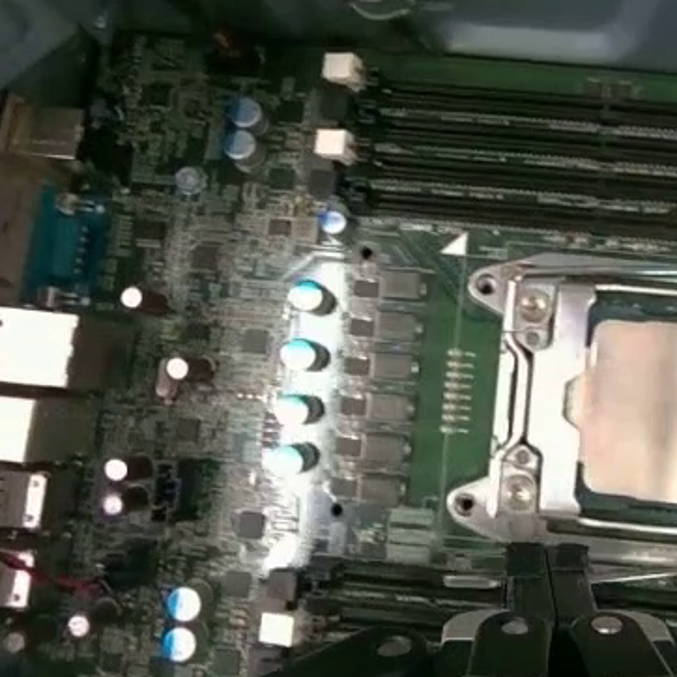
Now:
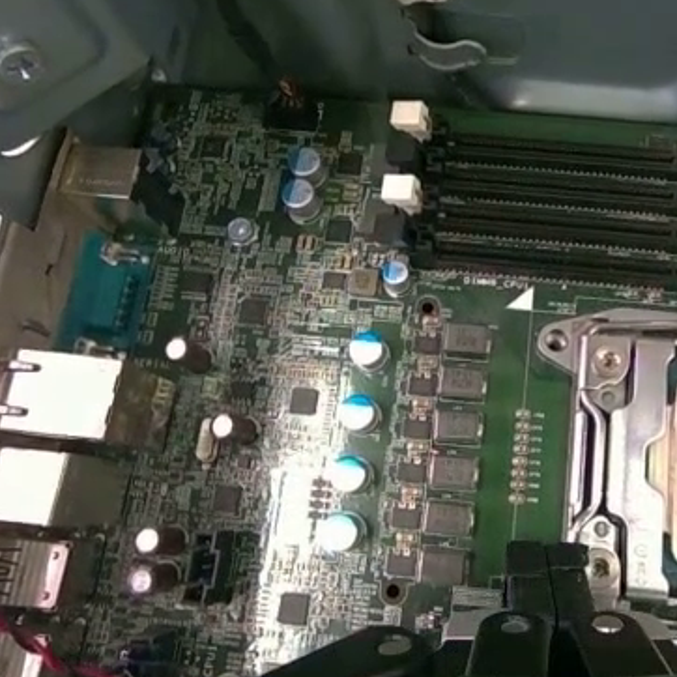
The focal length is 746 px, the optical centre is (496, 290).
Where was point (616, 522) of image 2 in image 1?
[535, 452]
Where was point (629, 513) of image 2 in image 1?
[547, 444]
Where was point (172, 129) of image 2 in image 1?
[119, 78]
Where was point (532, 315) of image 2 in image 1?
[465, 259]
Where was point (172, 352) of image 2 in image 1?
[128, 301]
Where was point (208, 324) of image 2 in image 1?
[163, 270]
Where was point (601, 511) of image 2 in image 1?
[522, 441]
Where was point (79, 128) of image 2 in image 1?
[22, 87]
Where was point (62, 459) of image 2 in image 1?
[31, 403]
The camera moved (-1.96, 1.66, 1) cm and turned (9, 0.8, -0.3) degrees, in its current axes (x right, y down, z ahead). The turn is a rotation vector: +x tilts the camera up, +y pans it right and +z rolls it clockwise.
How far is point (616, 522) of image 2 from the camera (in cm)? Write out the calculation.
Same point in image 1: (535, 452)
Lens distortion: small
Corrected for the turn = (535, 452) rotated by (-9, -0.8, 0.3) degrees = (525, 580)
Parallax in x = 525 - 616 = -91 px
Pixels from centre = 525 - 496 = 29 px
Depth = (focal length * move right - pixels from centre * move ahead) / parallax = (746 * (-1.96) - 29 * 1) / (-91) = (-1462.16 - 29) / (-91) = -1491.16 / (-91) = 16.4 cm
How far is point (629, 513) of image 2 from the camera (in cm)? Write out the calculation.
Same point in image 1: (547, 444)
Lens distortion: small
Corrected for the turn = (547, 444) rotated by (-9, -0.8, 0.3) degrees = (537, 571)
Parallax in x = 537 - 629 = -92 px
Pixels from centre = 537 - 496 = 41 px
Depth = (focal length * move right - pixels from centre * move ahead) / parallax = (746 * (-1.96) - 41 * 1) / (-92) = (-1462.16 - 41) / (-92) = -1503.16 / (-92) = 16.3 cm
